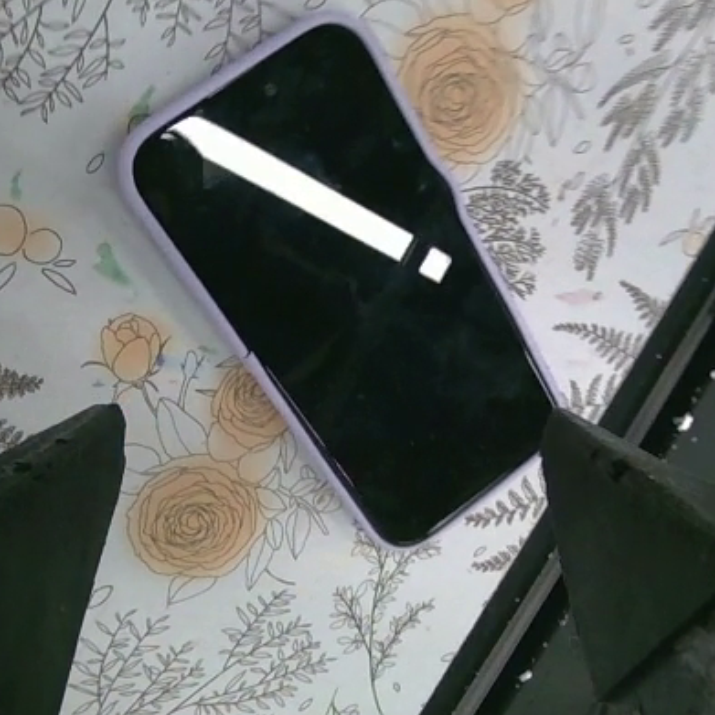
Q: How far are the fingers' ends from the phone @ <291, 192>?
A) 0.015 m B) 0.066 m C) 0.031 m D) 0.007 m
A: B
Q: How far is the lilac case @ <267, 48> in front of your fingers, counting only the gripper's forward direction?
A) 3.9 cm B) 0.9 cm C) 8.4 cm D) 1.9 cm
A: C
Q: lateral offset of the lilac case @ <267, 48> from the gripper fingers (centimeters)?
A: 1.6 cm left
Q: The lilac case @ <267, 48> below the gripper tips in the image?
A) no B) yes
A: A
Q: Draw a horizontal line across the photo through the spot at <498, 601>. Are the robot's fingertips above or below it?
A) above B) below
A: A
